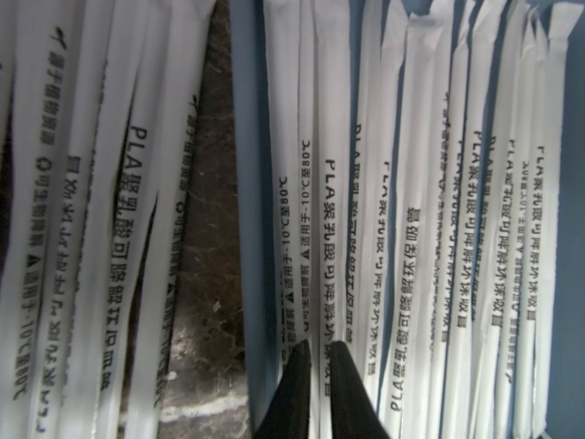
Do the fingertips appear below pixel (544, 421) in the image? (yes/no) No
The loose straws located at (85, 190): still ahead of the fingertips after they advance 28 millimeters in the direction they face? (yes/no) No
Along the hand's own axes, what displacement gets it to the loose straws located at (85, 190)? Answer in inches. Left by 3.1 inches / up by 2.2 inches / forward by 0.7 inches
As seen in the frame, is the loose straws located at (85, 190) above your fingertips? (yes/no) Yes
